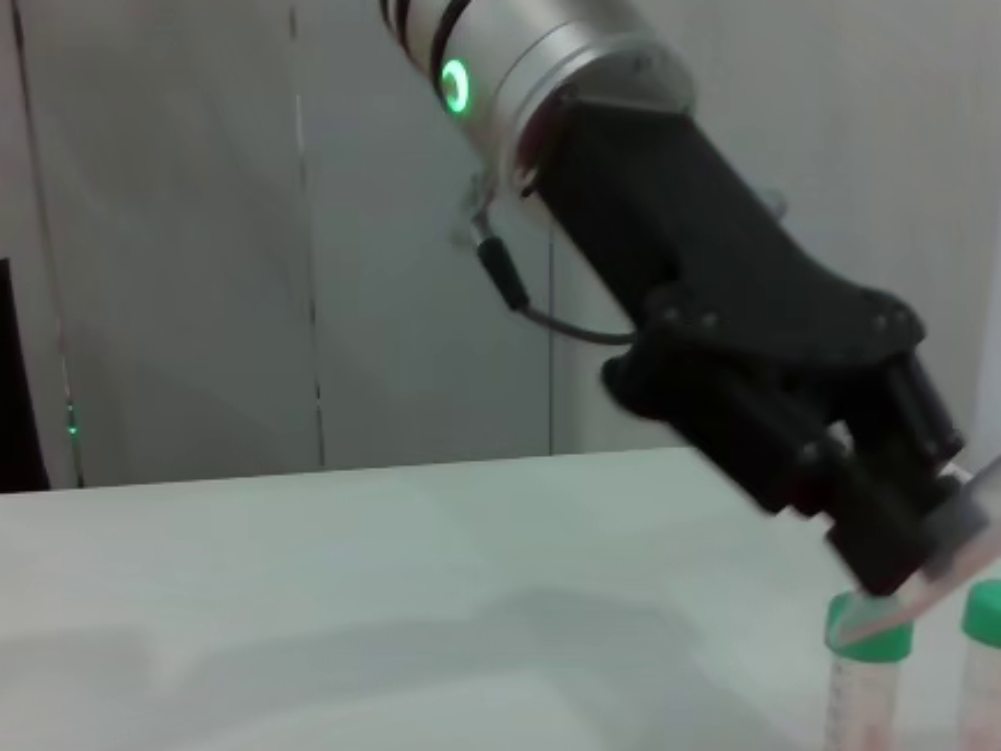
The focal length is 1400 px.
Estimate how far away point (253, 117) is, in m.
1.766
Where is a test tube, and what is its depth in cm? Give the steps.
Pixel: (865, 671)
Edges: (825, 733), (890, 737)
Size in the image = √((890 - 825)² + (737 - 733)²) = 65 px
True size ≈ 1.6 cm
Distance from the camera = focal length × true size / size in the image = 1400 × 1.6 / 65 = 34.5 cm
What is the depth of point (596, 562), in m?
0.710
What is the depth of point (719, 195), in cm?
36.6
